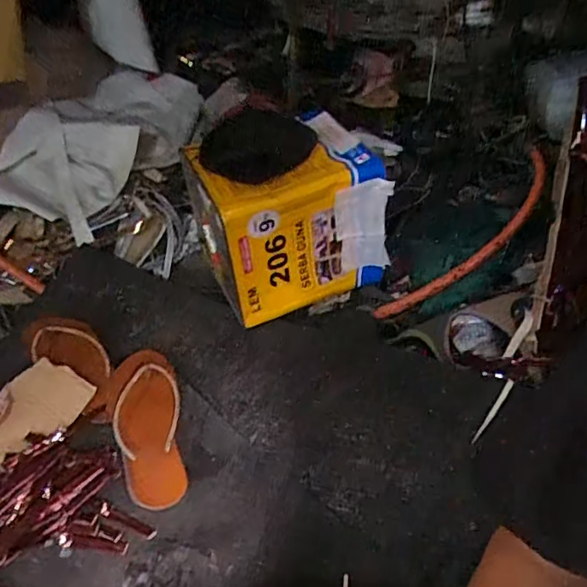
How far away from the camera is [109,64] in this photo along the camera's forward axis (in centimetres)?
123.2

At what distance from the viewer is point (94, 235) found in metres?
1.013

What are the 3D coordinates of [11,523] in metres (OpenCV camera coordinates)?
(-0.330, 0.269, 0.642)

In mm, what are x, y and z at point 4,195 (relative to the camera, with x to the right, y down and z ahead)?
(-537, -182, 1012)

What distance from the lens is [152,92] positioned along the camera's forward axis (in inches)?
48.21

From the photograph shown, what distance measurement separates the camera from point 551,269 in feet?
2.987

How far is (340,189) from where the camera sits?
79.0cm

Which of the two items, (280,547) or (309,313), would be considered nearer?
(280,547)

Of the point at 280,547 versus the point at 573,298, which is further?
the point at 573,298

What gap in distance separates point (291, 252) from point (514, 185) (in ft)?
1.637

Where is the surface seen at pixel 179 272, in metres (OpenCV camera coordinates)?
(-0.209, -0.039, 1.002)

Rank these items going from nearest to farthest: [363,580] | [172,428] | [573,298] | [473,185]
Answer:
[363,580] < [172,428] < [573,298] < [473,185]

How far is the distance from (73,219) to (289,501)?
663mm

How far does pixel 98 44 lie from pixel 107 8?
84mm

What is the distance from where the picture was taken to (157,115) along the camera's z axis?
4.094 feet

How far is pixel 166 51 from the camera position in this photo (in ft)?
4.044

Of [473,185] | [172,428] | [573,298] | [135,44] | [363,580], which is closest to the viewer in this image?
[363,580]

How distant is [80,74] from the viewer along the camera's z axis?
1306 millimetres

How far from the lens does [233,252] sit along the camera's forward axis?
782 millimetres

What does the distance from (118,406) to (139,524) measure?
15.3 cm

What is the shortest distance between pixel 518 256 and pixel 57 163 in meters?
0.869

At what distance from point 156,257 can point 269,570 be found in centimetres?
57.4

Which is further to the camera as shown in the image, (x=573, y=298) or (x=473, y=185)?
(x=473, y=185)
